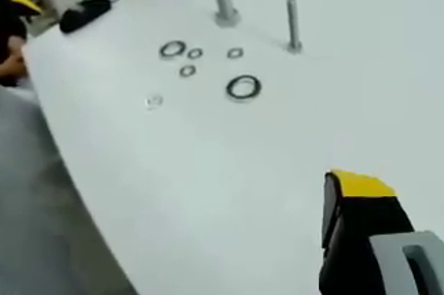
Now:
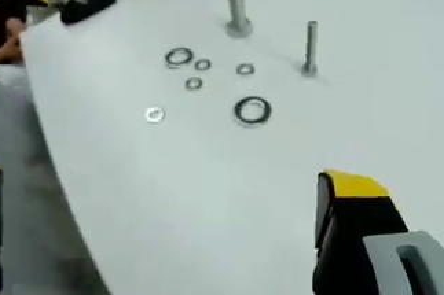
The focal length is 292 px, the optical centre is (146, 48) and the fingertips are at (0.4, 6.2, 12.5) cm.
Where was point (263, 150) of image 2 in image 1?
[255, 122]
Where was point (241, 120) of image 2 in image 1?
[233, 96]
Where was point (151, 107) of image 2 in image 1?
[149, 95]
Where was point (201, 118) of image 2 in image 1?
[195, 101]
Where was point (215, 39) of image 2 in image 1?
[205, 29]
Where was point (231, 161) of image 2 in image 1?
[226, 135]
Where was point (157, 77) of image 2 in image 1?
[153, 69]
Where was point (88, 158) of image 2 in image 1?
[93, 147]
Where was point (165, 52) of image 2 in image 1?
[159, 47]
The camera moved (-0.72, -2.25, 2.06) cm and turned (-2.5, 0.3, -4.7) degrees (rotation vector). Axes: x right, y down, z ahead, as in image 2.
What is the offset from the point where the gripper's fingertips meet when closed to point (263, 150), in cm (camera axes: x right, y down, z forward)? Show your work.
Same point in image 1: (255, 122)
Lens distortion: too large to triangulate
Estimated depth: about 21.1 cm
Right of the camera: about 9.3 cm
Down from the camera: about 8.1 cm
From the fingertips = (right, down, depth) - fingertips = (9.3, 8.1, 21.1) - (0.4, 6.2, 12.5) = (8.9, 1.9, 8.6) cm
If I closed now, would that point be between the fingertips? no
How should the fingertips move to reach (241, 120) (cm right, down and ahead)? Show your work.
Same point in image 1: (233, 96)
Lens distortion: small
With the camera's turn undone = (233, 96) rotated by (2.5, -0.3, 4.7) degrees = (227, 90)
Disparity in y = 90 - 120 = -30 px
Pixels from centre = 90 - 48 = 42 px
Depth = (focal length * move down - pixels from centre * move ahead) / disparity = (292 * (-2.25) - 42 * 2.06) / (-30) = (-657 - 86.52) / (-30) = -743.52 / (-30) = 24.8 cm
Right of the camera: about 8.5 cm
Down from the camera: about 6.4 cm
From the fingertips = (right, down, depth) - fingertips = (8.5, 6.4, 24.8) - (0.4, 6.2, 12.5) = (8.1, 0.2, 12.3) cm
If I closed now, would that point be between the fingertips? no
